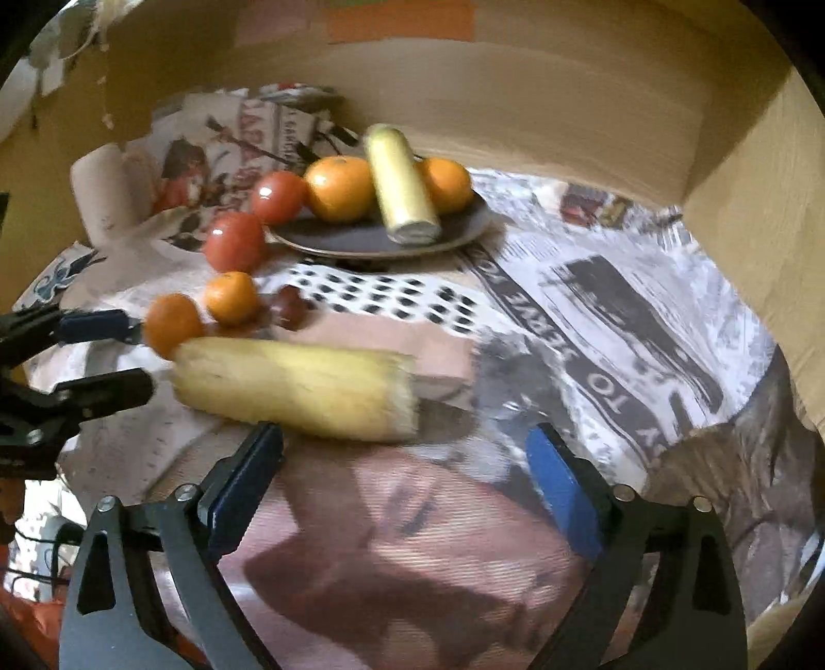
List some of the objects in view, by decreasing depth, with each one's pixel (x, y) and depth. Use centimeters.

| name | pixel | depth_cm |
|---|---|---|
| dark plate | [367, 238] | 24.1 |
| orange fruit | [447, 182] | 23.7 |
| orange fruit | [341, 188] | 22.5 |
| red tomato | [277, 198] | 21.2 |
| yellow cylindrical object | [410, 217] | 20.3 |
| red tomato | [235, 241] | 19.4 |
| orange fruit | [231, 298] | 15.7 |
| orange fruit | [171, 320] | 13.3 |
| yellow cylindrical object | [352, 394] | 10.5 |

